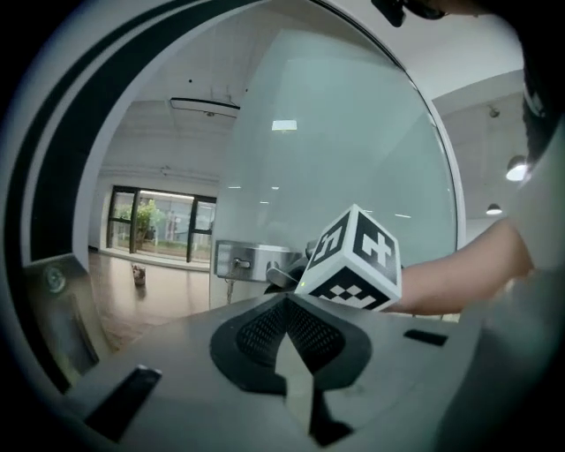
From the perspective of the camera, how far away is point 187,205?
115.68 inches

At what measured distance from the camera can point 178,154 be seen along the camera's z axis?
2.484m

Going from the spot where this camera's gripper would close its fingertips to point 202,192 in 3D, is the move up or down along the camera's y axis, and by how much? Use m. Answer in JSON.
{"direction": "up", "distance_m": 0.881}

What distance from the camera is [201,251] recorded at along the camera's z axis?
3.097 metres

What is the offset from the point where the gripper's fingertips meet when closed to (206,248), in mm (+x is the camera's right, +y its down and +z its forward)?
(-1980, 520, 3016)

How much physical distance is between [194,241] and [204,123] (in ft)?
9.481

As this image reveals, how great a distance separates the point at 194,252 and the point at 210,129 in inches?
121.41

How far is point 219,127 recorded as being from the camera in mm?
2537

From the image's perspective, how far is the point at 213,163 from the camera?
2814 millimetres

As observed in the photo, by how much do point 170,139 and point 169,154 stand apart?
459mm

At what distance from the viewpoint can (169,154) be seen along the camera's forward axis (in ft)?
7.859

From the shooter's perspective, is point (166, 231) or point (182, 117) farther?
point (166, 231)

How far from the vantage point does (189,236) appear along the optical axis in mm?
2956

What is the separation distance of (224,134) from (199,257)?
3186 mm

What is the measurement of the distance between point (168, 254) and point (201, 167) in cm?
239.1

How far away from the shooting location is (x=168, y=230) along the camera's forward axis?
2.792m

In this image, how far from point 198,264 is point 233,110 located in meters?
3.375

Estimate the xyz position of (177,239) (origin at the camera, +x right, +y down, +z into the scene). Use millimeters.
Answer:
(-2713, 345, 2880)

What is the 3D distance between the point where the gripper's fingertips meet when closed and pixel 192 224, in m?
3.671

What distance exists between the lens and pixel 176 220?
2.860 m

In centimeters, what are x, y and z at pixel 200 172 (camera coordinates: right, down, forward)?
(-192.7, -126.7, 271.9)

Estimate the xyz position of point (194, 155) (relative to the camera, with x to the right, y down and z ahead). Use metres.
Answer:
(-2.119, -1.700, 2.638)
